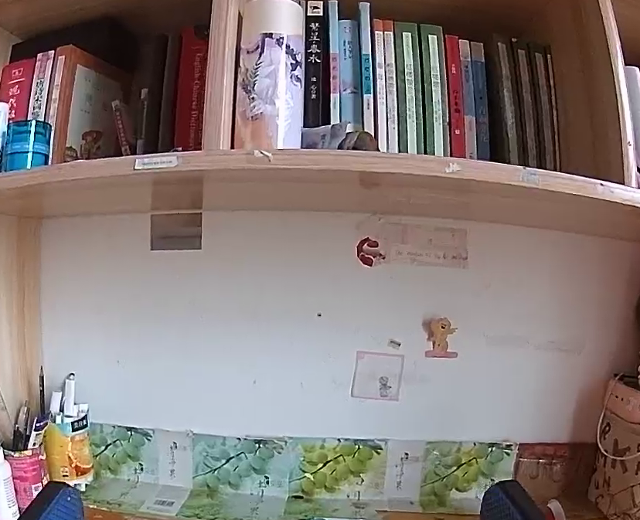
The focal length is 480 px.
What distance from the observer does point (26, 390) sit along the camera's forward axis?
63.2 cm

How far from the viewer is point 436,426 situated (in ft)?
2.215

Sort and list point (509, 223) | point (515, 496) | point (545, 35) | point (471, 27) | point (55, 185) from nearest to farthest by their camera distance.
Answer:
1. point (515, 496)
2. point (55, 185)
3. point (545, 35)
4. point (471, 27)
5. point (509, 223)

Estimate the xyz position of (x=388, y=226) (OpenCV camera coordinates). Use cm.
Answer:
(9.9, -5.1, 68.8)

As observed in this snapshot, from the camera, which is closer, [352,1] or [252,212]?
[352,1]

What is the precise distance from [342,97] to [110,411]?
582 millimetres

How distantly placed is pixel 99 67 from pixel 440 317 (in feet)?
2.048

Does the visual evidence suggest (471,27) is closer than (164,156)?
No

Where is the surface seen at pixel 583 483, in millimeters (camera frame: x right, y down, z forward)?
(469, 358, 664)

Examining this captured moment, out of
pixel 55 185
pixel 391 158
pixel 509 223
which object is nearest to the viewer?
pixel 391 158

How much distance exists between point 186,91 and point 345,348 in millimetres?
415

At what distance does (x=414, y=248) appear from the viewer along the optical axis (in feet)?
2.252

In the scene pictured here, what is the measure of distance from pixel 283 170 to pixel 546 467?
0.632 meters

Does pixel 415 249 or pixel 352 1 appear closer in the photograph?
pixel 352 1

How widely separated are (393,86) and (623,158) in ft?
0.884

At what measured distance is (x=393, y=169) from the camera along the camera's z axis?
0.388 metres

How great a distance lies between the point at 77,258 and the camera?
0.695 meters

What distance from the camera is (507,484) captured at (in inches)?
3.77

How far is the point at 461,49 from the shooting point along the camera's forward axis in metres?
0.545

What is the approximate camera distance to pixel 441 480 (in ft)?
2.201

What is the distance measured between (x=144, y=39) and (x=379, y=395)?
0.657 m

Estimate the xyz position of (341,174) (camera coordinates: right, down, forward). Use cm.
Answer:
(1.9, -7.4, 40.8)

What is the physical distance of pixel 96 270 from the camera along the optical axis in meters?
0.694
